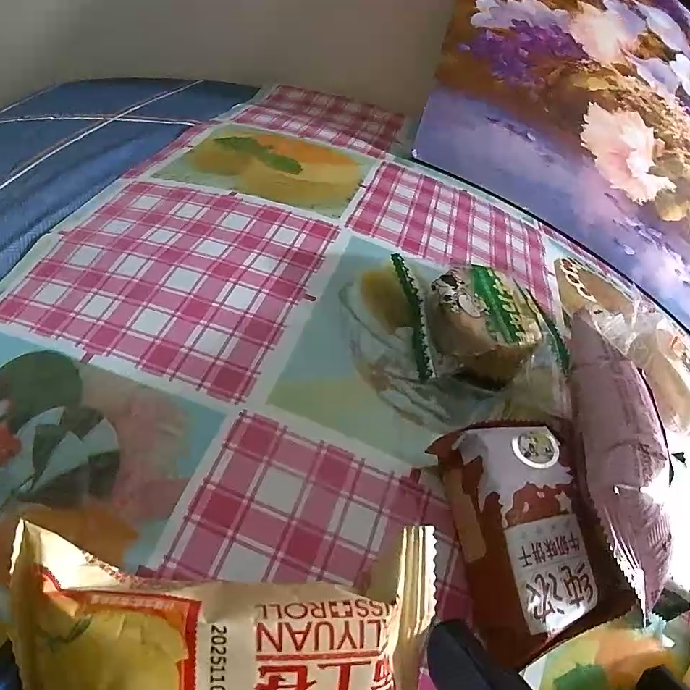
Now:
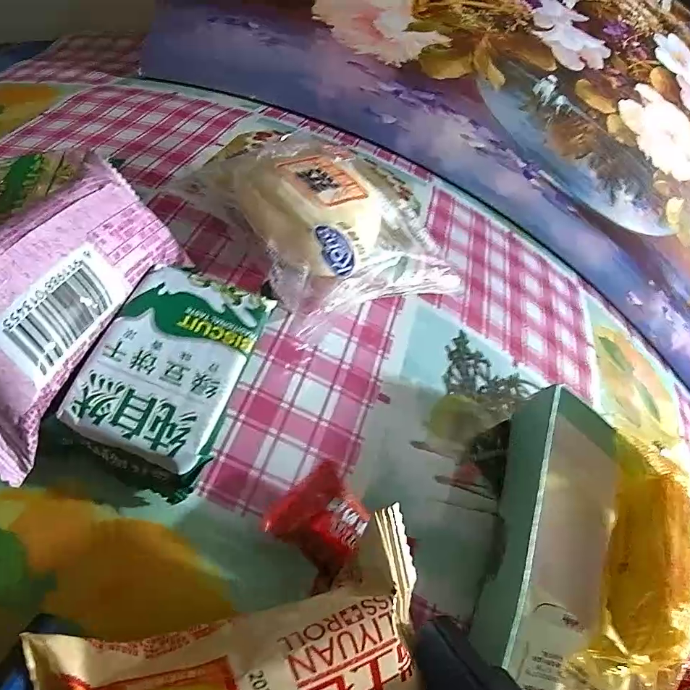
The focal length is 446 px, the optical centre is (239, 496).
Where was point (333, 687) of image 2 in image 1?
moved
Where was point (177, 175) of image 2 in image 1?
[554, 311]
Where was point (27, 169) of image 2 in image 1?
[492, 288]
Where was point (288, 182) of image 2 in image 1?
[681, 368]
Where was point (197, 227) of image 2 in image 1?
hidden
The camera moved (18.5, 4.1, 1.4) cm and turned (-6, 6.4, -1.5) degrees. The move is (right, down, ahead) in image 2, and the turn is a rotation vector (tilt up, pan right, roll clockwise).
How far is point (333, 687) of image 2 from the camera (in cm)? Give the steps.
Match in image 1: it moved, so can't triangulate
Estimated depth ≈ 8.7 cm
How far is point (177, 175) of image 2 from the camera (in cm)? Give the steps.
Match in image 1: (554, 311)
Lens distortion: too large to triangulate
Estimated depth ≈ 17.6 cm
